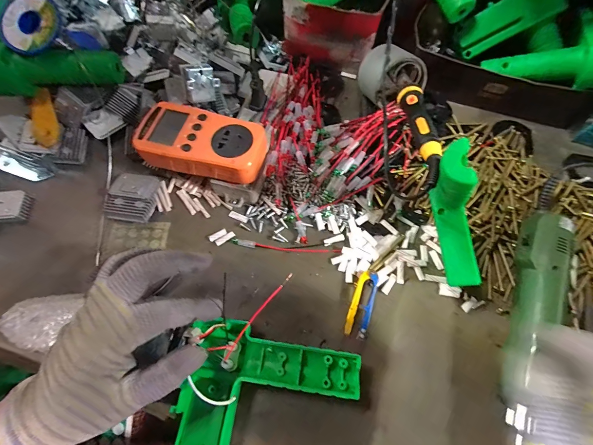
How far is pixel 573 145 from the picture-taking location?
0.386m

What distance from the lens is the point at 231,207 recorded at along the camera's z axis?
1.089ft

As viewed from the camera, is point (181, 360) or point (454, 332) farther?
point (454, 332)

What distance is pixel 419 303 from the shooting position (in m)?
0.298

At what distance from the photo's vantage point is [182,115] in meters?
0.310

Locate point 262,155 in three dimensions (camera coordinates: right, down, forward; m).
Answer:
(-0.036, -0.072, 0.307)

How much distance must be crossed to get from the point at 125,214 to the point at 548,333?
0.366 meters

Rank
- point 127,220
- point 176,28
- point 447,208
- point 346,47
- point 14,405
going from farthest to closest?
point 346,47 → point 176,28 → point 127,220 → point 447,208 → point 14,405

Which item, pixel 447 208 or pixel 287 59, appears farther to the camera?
pixel 287 59

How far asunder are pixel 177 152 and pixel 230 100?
0.114 m

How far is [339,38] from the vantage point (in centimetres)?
39.1

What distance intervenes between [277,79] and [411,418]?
40.0 centimetres

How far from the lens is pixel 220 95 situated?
0.342 m

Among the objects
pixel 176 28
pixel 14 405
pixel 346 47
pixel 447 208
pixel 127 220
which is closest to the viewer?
pixel 14 405

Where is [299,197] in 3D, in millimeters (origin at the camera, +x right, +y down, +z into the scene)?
(3, -29, 337)

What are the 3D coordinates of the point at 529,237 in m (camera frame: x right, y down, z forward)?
(0.232, 0.015, 0.286)

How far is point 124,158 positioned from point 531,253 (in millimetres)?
447

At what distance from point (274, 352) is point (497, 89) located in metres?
0.433

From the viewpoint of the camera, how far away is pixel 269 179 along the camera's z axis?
0.340 metres

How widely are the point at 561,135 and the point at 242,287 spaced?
0.474 metres

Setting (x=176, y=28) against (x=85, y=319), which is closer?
(x=85, y=319)

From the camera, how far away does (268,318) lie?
28.3cm

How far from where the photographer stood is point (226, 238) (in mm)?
315
